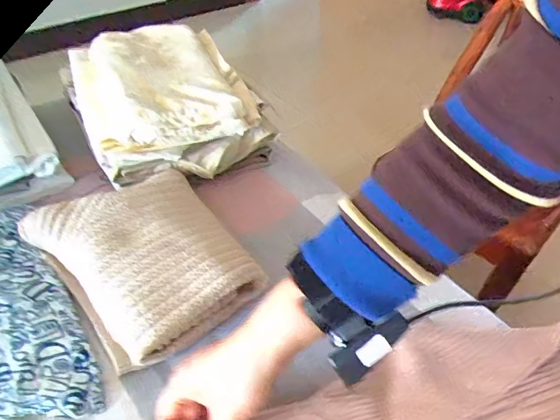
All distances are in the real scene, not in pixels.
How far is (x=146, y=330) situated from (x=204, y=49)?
0.444 meters

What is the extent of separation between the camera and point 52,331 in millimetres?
435

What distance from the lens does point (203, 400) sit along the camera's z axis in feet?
1.142

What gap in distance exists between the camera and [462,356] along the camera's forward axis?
447mm

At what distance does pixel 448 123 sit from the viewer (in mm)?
323

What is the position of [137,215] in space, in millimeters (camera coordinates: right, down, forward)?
(-167, 6, 506)

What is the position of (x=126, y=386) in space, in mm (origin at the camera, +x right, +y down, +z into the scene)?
(-151, 173, 424)

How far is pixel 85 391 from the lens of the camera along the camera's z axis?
404 millimetres

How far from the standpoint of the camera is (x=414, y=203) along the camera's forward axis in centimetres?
30.8

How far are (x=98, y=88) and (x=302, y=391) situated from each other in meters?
0.470

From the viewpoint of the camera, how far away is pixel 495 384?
438 millimetres

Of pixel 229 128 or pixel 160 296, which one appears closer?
pixel 160 296

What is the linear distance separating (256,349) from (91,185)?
0.402 metres

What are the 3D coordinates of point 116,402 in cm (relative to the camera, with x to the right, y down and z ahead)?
(-15.5, 18.3, 41.1)

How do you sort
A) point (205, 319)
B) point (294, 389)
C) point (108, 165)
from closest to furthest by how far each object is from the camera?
point (294, 389), point (205, 319), point (108, 165)

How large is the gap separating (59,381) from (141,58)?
45.2cm

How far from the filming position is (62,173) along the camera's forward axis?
60.0 centimetres

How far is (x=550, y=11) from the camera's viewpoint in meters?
0.240

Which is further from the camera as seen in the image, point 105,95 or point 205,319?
point 105,95

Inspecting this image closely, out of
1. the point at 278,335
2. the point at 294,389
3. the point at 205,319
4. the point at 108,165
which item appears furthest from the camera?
the point at 108,165

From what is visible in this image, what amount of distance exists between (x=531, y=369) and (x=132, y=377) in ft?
1.347

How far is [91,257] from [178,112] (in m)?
0.211
